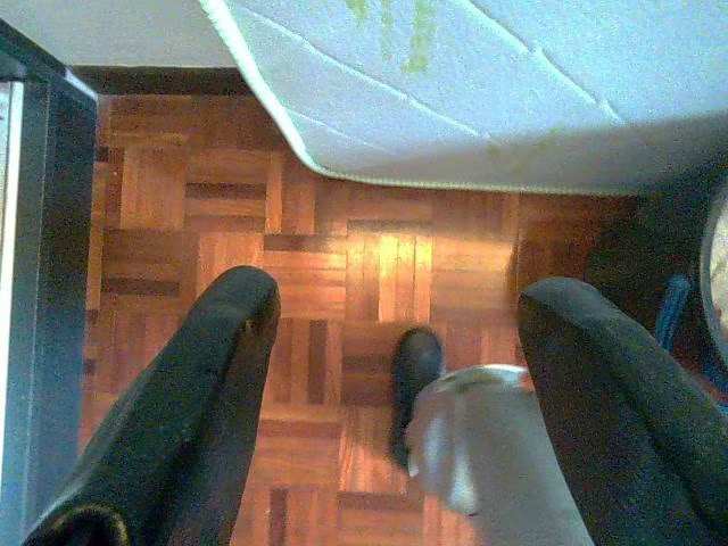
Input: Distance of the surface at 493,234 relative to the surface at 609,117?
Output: 28.8 cm.
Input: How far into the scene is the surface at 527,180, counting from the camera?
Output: 59.8 cm.
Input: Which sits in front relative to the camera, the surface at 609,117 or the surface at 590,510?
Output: The surface at 590,510.
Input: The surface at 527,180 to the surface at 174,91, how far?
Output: 52.0 cm.
